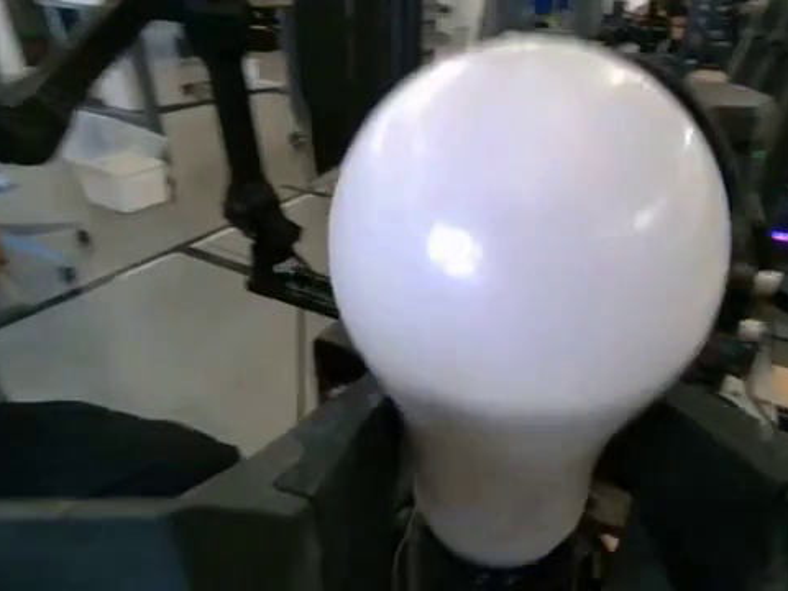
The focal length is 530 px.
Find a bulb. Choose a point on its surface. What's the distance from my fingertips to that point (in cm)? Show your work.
Where the fingertips would meet: pixel (506, 386), depth ≈ 10.9 cm
Bulb: pixel (531, 220), depth ≈ 6.2 cm
Forward = object depth - fingertip depth = 6.2 - 10.9 = -4.7 cm
Right of the fingertips ≈ -0.2 cm
Down from the fingertips ≈ -2.7 cm
Total distance = sqrt(forward^2 + right^2 + down^2) = sqrt((-4.7)^2 + (-0.2)^2 + (-2.7)^2) = 5.4 cm
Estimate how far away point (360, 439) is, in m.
0.074
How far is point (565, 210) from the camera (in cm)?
6.2
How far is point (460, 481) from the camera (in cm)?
8.5
